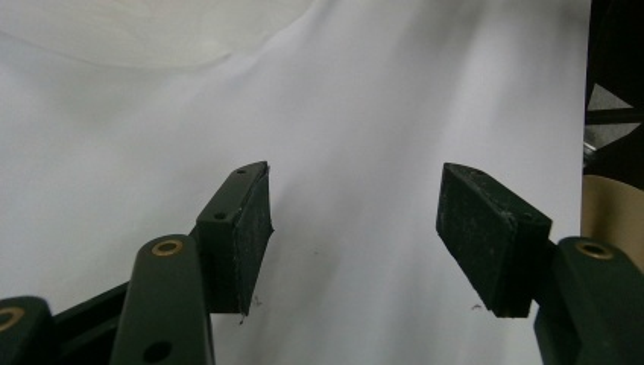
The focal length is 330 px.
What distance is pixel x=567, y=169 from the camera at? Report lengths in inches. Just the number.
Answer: 7.3
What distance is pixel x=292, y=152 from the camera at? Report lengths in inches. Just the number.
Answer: 5.7
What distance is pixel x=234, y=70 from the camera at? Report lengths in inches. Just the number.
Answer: 6.1
